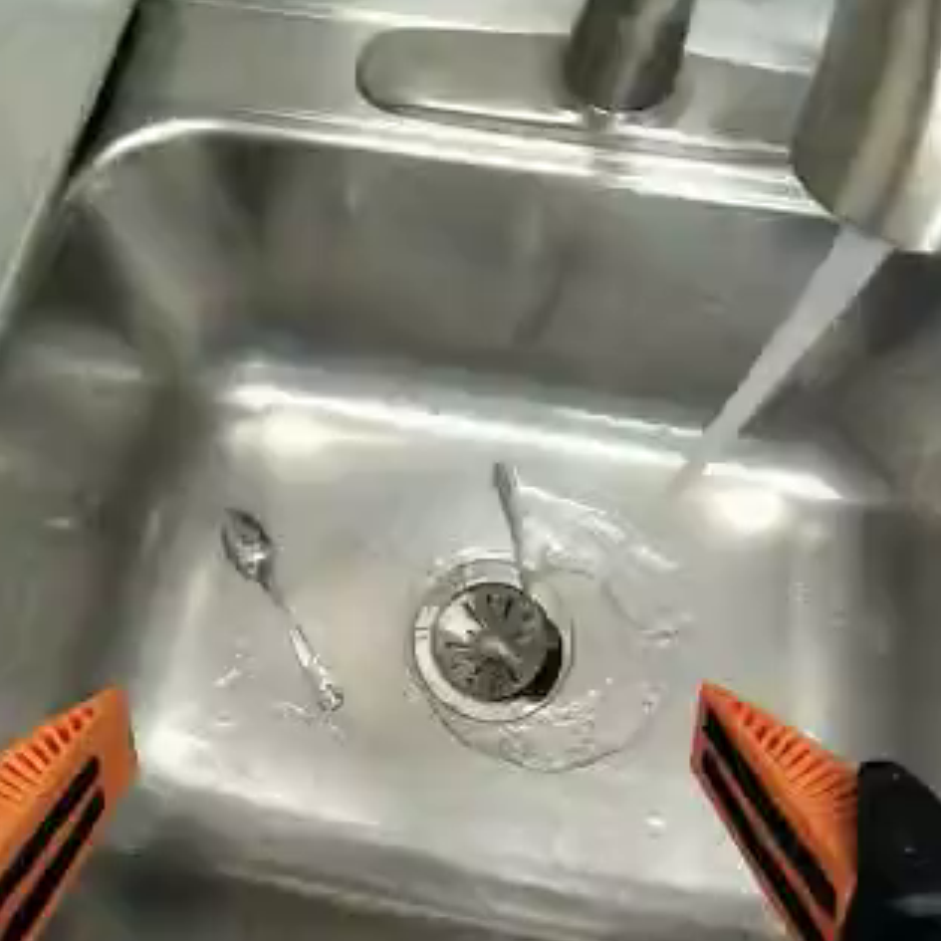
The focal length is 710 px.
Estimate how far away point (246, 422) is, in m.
0.523
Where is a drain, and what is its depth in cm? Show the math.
Location: (488, 643)
Edge pixels: (433, 589), (543, 698)
Size in pixels = √((543 - 433)² + (698 - 589)²) = 155 px
Physical size ≈ 10.8 cm
Depth = focal length · physical size / size in pixels = 710 · 10.8 / 155 = 49.5 cm
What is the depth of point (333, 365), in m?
0.511
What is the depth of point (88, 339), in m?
0.391
